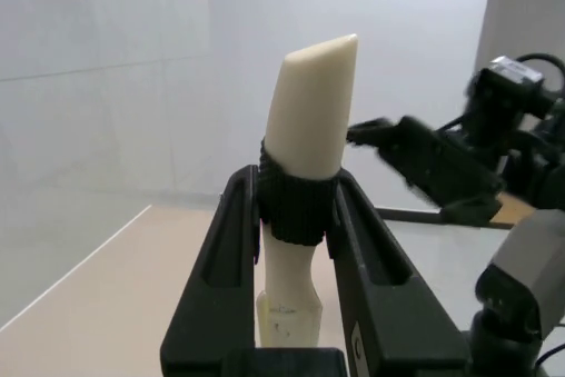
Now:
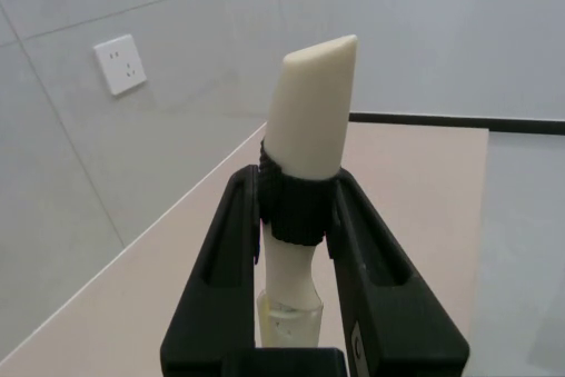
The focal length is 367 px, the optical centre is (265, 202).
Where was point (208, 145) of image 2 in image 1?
[72, 236]
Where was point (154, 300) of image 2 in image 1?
out of view
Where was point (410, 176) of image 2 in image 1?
hidden
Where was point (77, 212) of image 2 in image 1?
out of view
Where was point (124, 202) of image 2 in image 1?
out of view
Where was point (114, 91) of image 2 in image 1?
out of view
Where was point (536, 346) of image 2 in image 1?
out of view
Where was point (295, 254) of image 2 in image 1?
on the gripper
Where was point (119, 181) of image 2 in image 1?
out of view
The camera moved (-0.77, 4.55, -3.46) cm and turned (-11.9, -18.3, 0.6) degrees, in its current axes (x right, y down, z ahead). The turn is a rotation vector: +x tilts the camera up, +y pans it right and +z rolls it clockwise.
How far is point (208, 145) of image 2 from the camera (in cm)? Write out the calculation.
Match in image 1: (72, 236)
Lens distortion: small
Without the rotation = (72, 236) rotated by (11.9, 18.3, -0.6) degrees = (204, 161)
Disparity in y = 161 − 145 = 16 px
Pixels from centre = 161 − 202 = -41 px
Depth = (focal length × move down − pixels from centre × move ahead) / disparity = (367 × 4.55 − (-41) × (-3.46)) / 16 = (1669.85 − 141.86) / 16 = 1527.99 / 16 = 95.5 cm
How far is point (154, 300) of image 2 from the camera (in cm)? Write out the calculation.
Match in image 1: out of view, so can't triangulate
Depth by eye ≈ 59.9 cm
